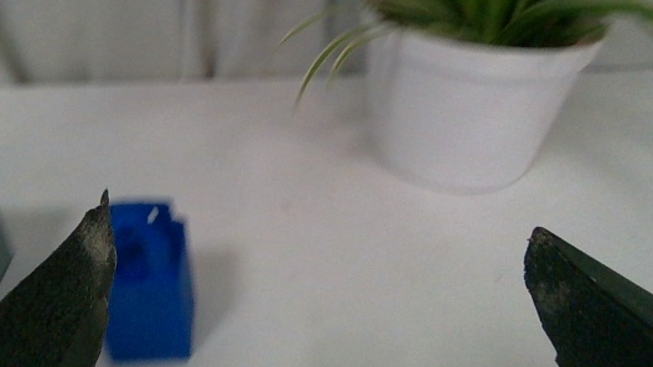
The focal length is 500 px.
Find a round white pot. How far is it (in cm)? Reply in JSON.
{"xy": [446, 109], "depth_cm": 35.7}
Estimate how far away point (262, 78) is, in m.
0.577
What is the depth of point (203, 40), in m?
0.549
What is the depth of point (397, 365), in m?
0.272
